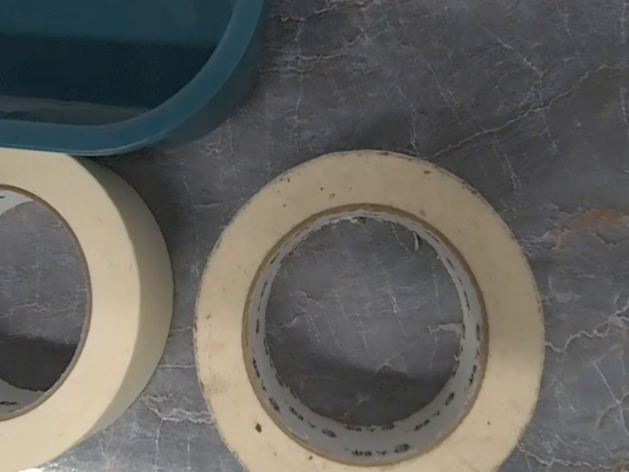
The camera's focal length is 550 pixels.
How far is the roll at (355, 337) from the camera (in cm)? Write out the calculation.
Real span ≈ 11.4 cm
Edge pixels: (195, 337), (543, 337)
Span in the image = 543 − 195 = 348 px
Distance = focal length × real span ÷ span in the image = 550 × 11.4 ÷ 348 = 18.0 cm
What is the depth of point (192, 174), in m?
0.232
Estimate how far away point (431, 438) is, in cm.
18.1
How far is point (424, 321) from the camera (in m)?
0.216
